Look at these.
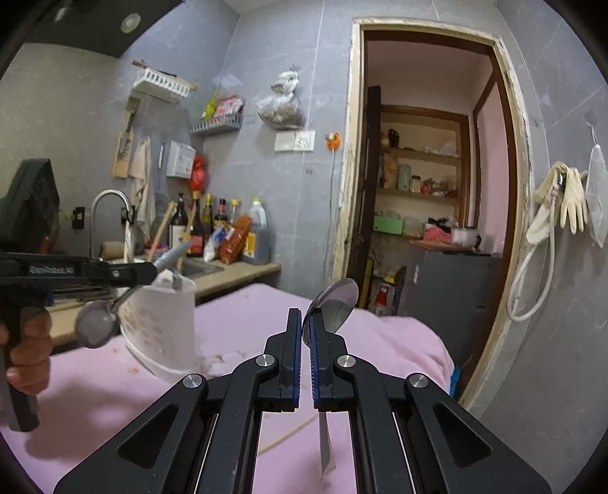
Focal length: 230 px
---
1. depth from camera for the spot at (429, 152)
Roughly 171.4 centimetres from the viewpoint.
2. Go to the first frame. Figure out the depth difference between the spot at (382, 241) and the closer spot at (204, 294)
Approximately 149.4 centimetres.
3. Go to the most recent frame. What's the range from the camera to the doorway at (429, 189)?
Approximately 180.5 centimetres.
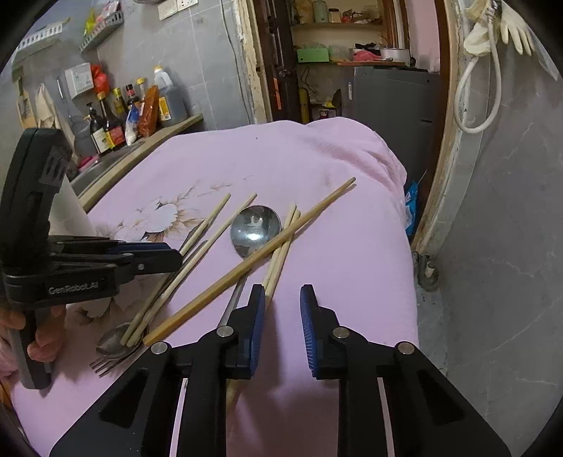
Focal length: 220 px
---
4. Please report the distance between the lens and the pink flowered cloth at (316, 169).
About 24.6 centimetres.
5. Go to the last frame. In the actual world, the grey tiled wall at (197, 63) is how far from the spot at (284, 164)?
They're about 66.6 centimetres apart.
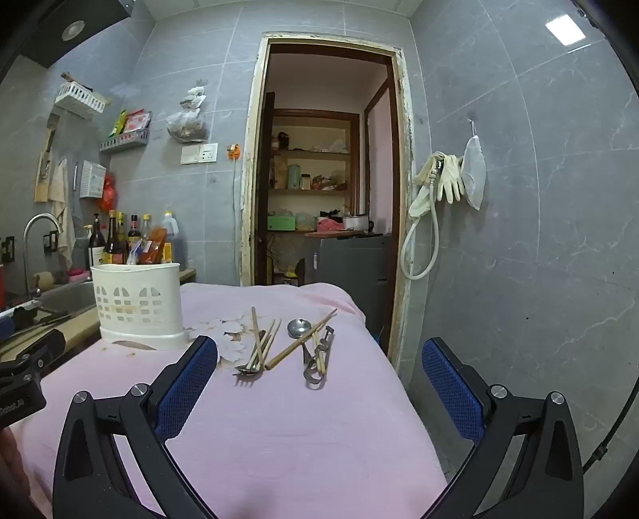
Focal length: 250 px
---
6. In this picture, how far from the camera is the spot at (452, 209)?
Depth: 88.6 centimetres.
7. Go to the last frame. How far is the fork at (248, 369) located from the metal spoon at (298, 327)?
That's roughly 13.8 centimetres.
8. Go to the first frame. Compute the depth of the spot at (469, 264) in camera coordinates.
Maybe 96.8 centimetres.
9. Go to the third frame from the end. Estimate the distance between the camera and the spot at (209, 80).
It's about 94.7 centimetres away.
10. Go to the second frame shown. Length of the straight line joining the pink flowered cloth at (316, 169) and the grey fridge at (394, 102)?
Estimated: 94.3 centimetres.
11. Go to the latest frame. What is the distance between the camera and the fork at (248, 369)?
Approximately 29.3 centimetres.
